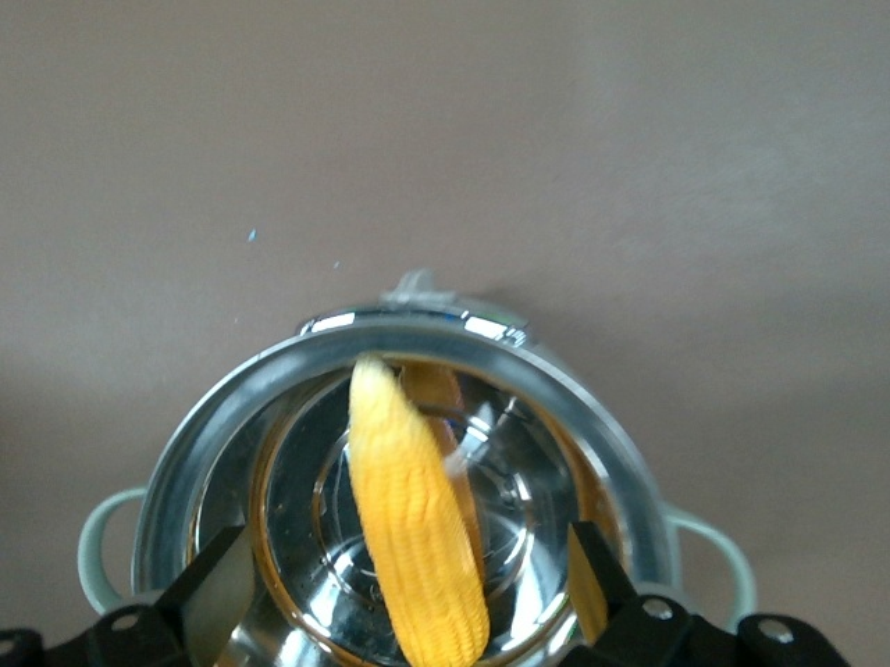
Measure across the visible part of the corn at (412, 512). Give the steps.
Actual span ≈ 3.6 cm
Edge pixels: (362, 528), (456, 499)
Apparent span = √((456 - 362)² + (528 - 499)²) = 98 px
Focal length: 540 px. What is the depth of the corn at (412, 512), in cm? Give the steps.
Distance from the camera = focal length × actual span / apparent span = 540 × 3.6 / 98 = 19.8 cm
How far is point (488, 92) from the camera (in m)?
0.343
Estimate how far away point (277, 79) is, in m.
0.361
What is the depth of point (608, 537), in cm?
19.9
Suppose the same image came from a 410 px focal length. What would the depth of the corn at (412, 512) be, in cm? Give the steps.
Distance from the camera = focal length × actual span / apparent span = 410 × 3.6 / 98 = 15.1 cm
